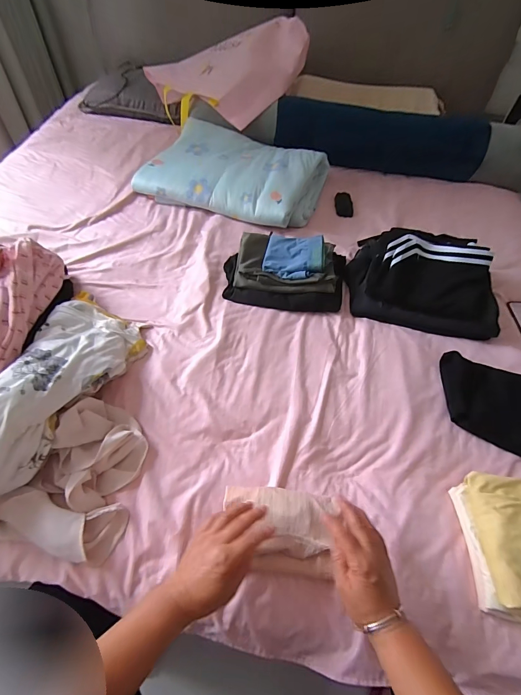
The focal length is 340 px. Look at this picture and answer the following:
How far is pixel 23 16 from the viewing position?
1.450m

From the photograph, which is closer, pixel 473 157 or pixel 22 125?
pixel 473 157

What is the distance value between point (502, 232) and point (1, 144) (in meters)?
2.188

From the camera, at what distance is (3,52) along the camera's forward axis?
139.5cm

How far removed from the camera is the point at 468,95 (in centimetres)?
153.5

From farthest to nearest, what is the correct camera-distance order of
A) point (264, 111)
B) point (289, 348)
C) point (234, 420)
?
1. point (264, 111)
2. point (289, 348)
3. point (234, 420)

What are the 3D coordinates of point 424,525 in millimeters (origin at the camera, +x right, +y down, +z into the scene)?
(256, 278, 528)

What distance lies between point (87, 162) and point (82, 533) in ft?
3.868

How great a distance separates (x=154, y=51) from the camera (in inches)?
61.36

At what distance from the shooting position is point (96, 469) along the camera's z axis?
1.742 ft

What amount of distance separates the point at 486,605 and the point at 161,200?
1.156 meters

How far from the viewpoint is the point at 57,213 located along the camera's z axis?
974 mm

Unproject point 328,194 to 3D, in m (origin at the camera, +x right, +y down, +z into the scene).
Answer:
(0.226, -0.503, 1.114)

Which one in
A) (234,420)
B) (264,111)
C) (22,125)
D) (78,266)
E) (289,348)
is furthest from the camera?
(22,125)

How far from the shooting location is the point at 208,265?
839 mm

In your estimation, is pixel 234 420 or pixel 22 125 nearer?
pixel 234 420

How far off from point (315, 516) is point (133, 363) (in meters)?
0.437

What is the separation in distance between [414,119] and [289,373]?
1.115 meters

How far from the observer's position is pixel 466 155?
1.151m

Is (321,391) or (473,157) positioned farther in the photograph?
(473,157)

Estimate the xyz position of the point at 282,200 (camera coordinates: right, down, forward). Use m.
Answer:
(0.059, -0.398, 0.917)

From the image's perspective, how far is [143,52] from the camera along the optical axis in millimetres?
1565

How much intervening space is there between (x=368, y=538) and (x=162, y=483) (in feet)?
1.042
